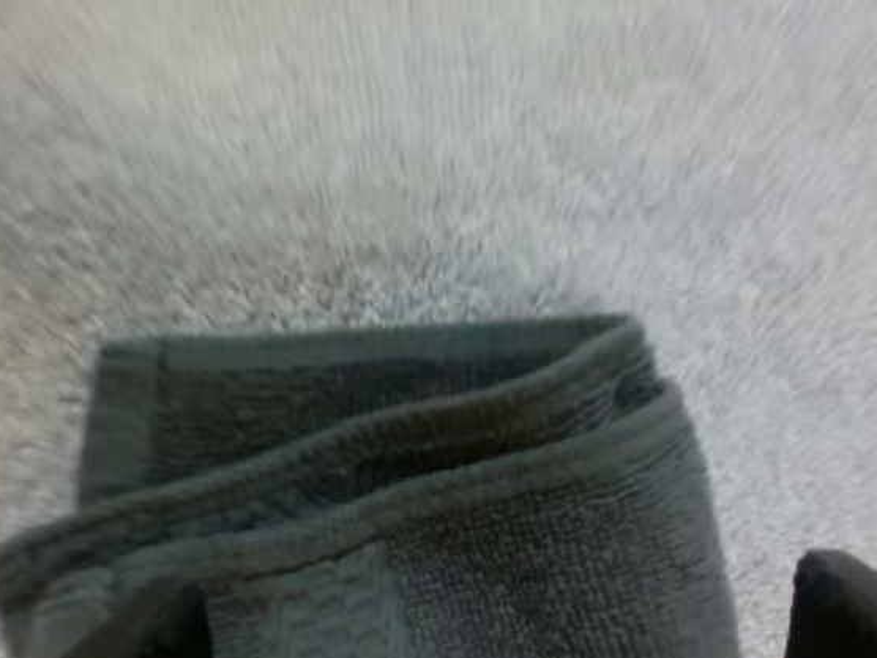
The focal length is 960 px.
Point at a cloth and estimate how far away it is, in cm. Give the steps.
Position in the image: (444, 532)
Edges: (21, 536), (716, 536)
Size in pixels = 716 − 21 = 695 px
Physical size ≈ 13.9 cm
Depth = focal length × physical size / size in pixels = 960 × 13.9 / 695 = 19.2 cm
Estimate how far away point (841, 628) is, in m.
0.083
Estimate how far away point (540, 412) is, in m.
0.182
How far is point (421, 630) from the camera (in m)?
0.188
